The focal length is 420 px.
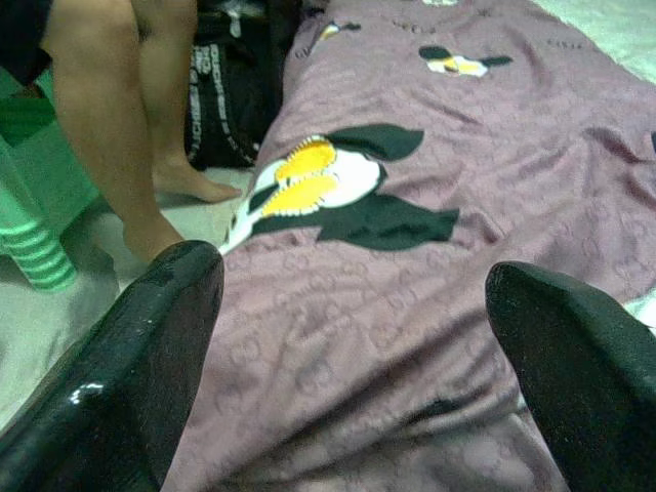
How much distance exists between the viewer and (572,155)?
377 mm

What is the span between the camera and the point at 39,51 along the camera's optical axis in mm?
561

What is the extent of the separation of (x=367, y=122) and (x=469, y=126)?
0.364ft

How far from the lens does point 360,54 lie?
669mm

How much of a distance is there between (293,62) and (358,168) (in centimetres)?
88.1

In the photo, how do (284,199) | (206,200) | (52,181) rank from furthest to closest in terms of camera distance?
(206,200)
(52,181)
(284,199)

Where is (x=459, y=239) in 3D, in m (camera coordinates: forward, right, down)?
(0.276, 0.086, -0.002)

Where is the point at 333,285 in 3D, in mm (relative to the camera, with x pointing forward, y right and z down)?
(239, 2, 24)

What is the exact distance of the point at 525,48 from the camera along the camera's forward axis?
26.92 inches

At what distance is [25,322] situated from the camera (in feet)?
2.62

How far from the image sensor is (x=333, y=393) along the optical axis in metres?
0.17

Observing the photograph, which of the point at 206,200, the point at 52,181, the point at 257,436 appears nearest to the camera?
the point at 257,436

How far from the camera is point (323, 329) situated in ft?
0.60

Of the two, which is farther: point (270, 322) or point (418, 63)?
point (418, 63)

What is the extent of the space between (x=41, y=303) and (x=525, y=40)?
1039 millimetres

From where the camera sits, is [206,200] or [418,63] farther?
[206,200]

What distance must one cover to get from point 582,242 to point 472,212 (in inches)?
3.30

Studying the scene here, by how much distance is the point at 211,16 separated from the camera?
103.2cm

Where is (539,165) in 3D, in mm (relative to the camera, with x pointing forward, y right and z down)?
(367, 185, -68)

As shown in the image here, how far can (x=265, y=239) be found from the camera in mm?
293

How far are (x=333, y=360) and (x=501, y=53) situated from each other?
26.14 inches

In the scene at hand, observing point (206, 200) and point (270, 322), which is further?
point (206, 200)
